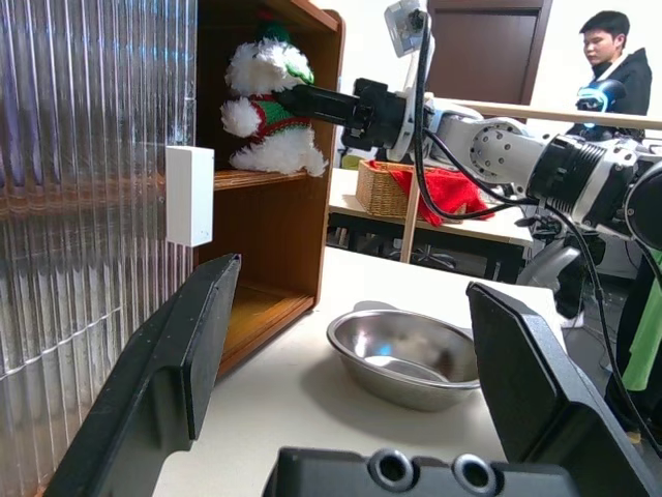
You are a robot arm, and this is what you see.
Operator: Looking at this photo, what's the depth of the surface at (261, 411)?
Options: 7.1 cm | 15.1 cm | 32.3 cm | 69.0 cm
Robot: 32.3 cm
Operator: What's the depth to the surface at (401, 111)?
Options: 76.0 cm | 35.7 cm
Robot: 35.7 cm
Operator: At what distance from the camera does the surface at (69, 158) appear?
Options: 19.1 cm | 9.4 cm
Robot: 19.1 cm
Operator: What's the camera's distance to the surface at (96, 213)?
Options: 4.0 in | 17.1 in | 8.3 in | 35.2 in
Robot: 8.3 in
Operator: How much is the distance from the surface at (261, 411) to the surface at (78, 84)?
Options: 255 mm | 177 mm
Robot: 255 mm
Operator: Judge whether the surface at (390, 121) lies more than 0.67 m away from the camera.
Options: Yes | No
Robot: No
